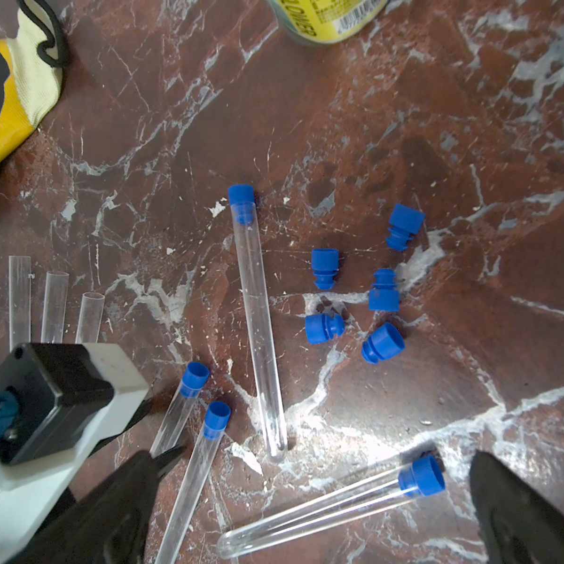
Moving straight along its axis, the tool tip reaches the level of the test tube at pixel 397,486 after 0.049 metres.
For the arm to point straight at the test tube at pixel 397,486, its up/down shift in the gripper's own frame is 0.085 metres down.
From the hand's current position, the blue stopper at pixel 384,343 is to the right.
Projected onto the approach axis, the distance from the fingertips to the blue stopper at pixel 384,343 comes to 0.069 metres.
